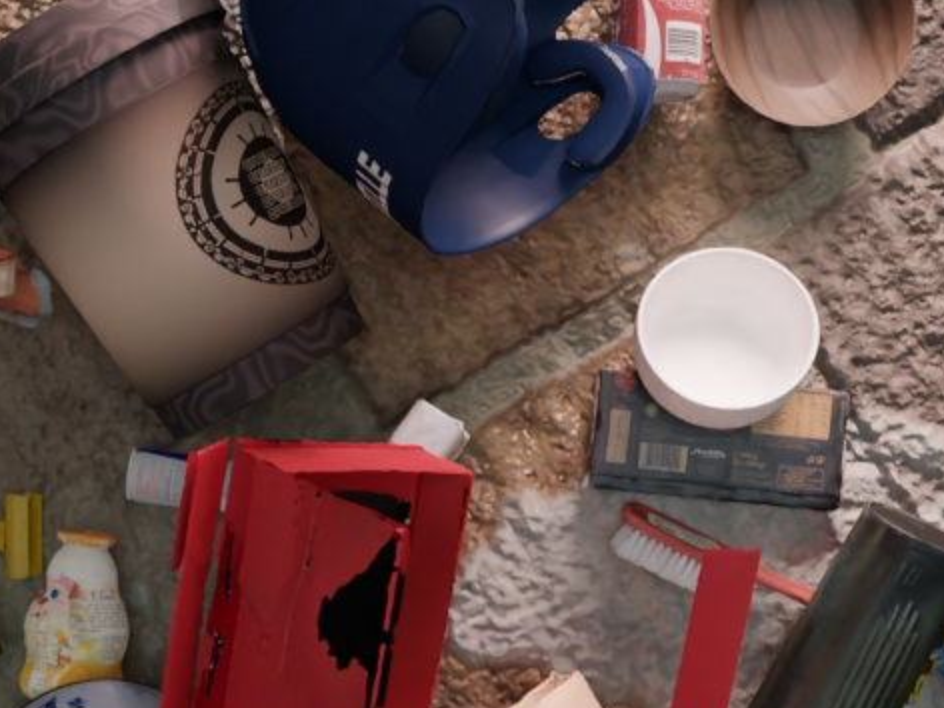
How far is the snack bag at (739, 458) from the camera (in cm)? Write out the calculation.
Opposite edges: (592, 426), (844, 450)
Real size ≈ 15.1 cm
Apparent size = √((844 - 592)² + (450 - 426)²) = 253 px
Focal length ≈ 1840 px
Distance = focal length · real size / apparent size = 1840 · 15.1 / 253 = 109.8 cm
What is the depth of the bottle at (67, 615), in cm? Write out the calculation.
Opposite edges: (62, 530), (48, 692)
Real size ≈ 9.8 cm
Apparent size = √((62 - 48)² + (692 - 530)²) = 163 px
Distance = focal length · real size / apparent size = 1840 · 9.8 / 163 = 110.6 cm
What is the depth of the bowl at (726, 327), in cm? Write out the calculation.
Opposite edges: (634, 337), (820, 337)
Real size ≈ 10.8 cm
Apparent size = 820 - 634 = 186 px
Distance = focal length · real size / apparent size = 1840 · 10.8 / 186 = 106.8 cm
